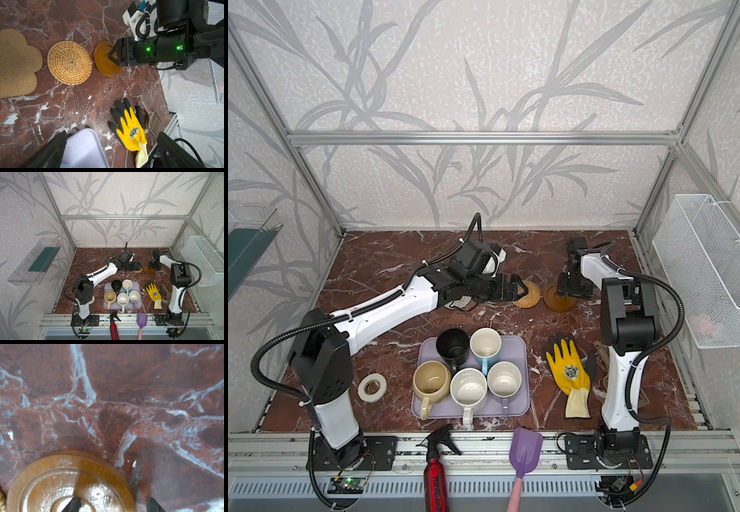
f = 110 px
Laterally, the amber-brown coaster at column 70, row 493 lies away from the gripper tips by 3 centimeters left.
